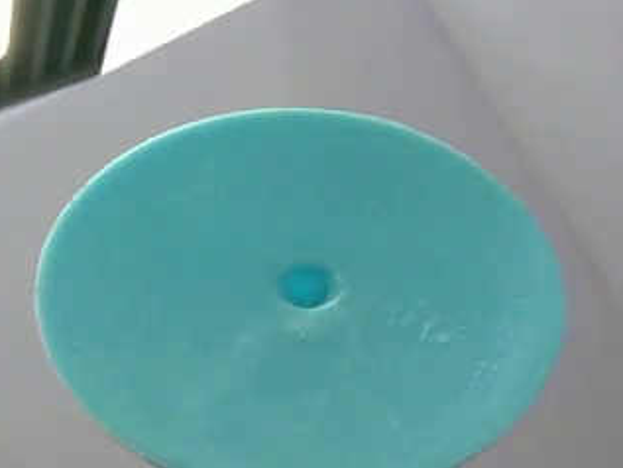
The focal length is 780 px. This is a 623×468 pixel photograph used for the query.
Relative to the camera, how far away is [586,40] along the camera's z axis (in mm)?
758

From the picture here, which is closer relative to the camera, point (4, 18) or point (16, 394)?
point (16, 394)

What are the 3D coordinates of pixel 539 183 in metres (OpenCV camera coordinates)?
(0.264, -0.057, 0.895)

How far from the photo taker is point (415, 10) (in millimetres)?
903

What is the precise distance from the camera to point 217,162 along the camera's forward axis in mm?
122

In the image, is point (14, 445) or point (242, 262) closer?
point (242, 262)

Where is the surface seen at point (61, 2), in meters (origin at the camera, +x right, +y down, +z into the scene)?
(-0.957, -0.879, 3.107)

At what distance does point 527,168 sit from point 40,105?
1.727 feet

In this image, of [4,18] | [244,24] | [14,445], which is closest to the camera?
[14,445]

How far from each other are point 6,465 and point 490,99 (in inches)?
25.13

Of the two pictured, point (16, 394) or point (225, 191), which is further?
point (16, 394)

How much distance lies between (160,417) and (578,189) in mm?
835

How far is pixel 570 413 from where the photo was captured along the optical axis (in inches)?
32.58

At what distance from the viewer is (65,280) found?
0.104 metres

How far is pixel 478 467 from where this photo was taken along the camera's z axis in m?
0.777

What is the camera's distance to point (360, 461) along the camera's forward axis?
9.0cm

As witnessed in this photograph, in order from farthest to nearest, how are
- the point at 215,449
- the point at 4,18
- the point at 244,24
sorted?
the point at 4,18
the point at 244,24
the point at 215,449

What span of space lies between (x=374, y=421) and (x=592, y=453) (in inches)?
32.24

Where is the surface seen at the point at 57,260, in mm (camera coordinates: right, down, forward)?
(-34, 4, 106)

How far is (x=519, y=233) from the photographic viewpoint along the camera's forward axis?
11.6cm

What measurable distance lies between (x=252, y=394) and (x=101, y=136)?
2.311 feet

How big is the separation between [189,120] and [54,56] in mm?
2854

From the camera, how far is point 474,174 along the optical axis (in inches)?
4.90
